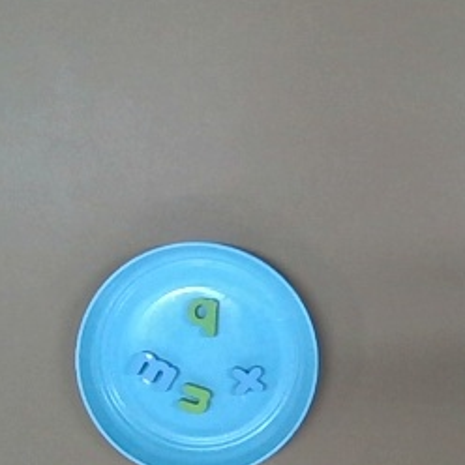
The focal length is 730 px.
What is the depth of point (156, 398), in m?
0.618
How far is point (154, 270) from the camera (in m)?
0.603
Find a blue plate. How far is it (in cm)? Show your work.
Position in the image: (194, 342)
Edge pixels: (75, 360), (317, 360)
Apparent size = 317 - 75 = 242 px
True size ~ 20.0 cm
Depth = focal length * true size / apparent size = 730 * 20.0 / 242 = 60.3 cm
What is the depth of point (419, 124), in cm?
61.0
